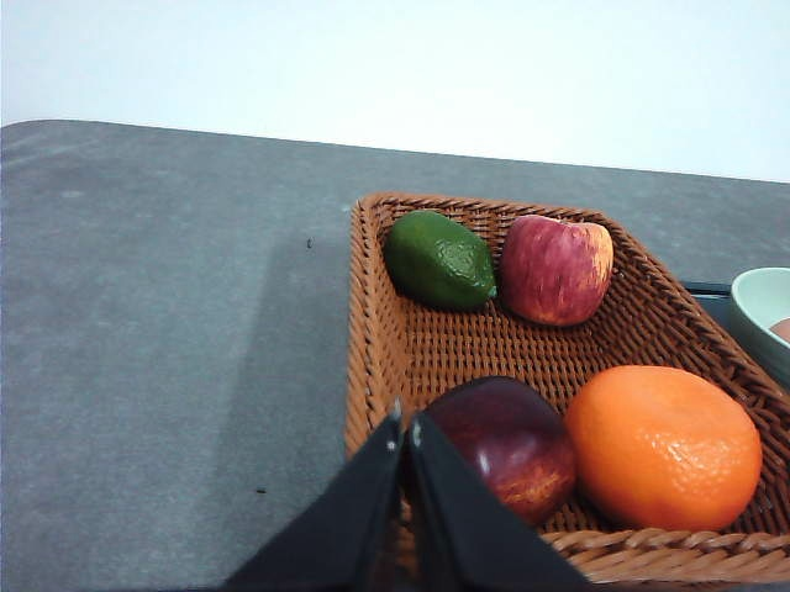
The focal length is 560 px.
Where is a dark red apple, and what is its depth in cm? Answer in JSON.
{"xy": [509, 443], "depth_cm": 20.2}
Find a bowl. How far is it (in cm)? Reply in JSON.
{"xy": [762, 304], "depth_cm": 37.8}
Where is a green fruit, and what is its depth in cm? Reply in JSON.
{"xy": [438, 259], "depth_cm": 35.2}
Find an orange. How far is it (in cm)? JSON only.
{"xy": [664, 445], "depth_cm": 21.3}
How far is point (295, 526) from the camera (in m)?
0.08
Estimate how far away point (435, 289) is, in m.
0.36
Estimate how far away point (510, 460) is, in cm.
19.9
